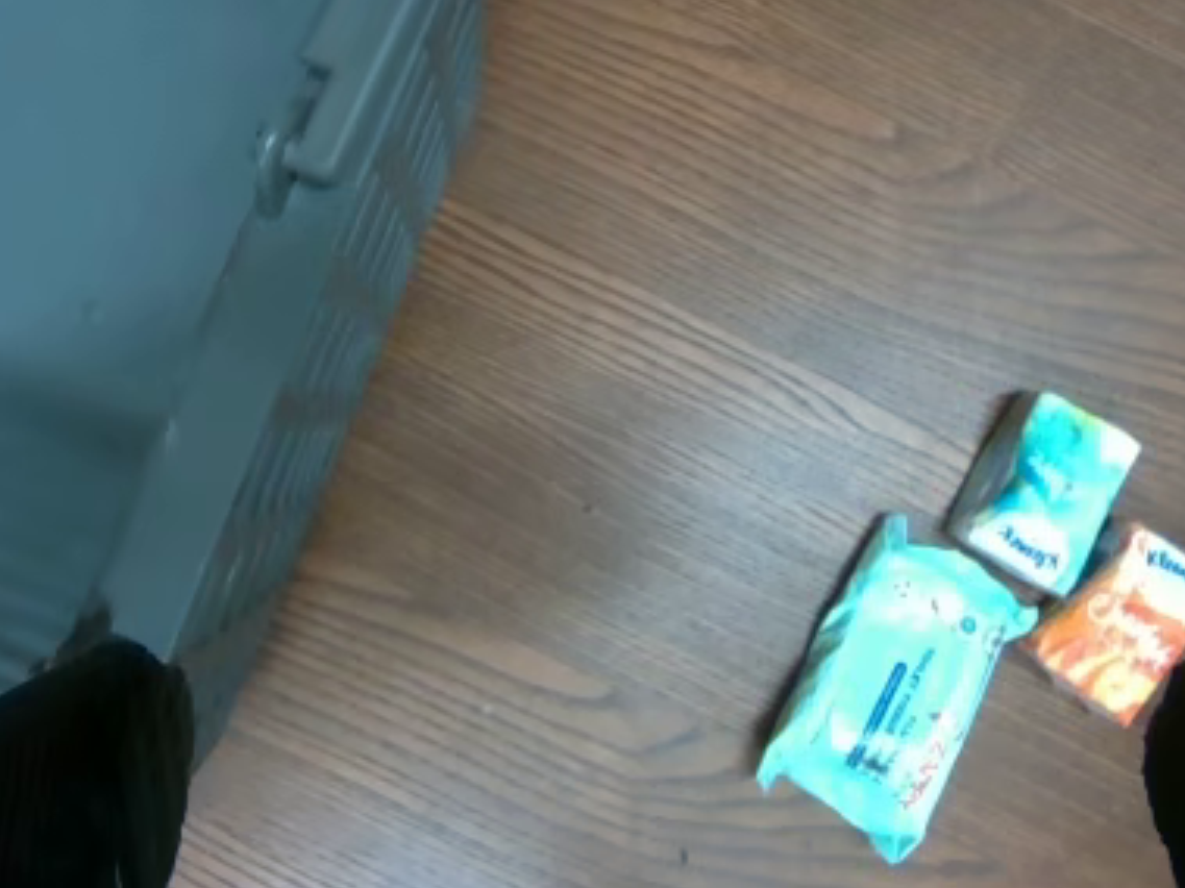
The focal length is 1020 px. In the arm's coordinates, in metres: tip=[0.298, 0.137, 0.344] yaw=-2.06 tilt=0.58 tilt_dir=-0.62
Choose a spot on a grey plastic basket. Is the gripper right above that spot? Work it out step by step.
Grey plastic basket: at (70, 14)
Where the gripper would land: (586, 519)
Offset right in the picture ≈ -0.222 m
Offset up in the picture ≈ 0.209 m
Picture right, in the arm's axes = (cos(yaw), sin(yaw)) = (cos(-2.06), sin(-2.06)) = (-0.470, -0.883)
Picture up, in the arm's axes = (-sin(yaw), cos(yaw)) = (0.883, -0.470)
Move = offset right · picture right + offset up · picture up = -0.222 · (-0.470, -0.883) + 0.209 · (0.883, -0.470) = (0.289, 0.098) m
Goal = tip + move = (0.298, 0.137) + (0.289, 0.098) = (0.587, 0.235) m
Distance to move = √(0.289² + 0.098²) = 0.305 m
Lined up (within 0.02 m)? 0.305 ≥ 0.02, so no
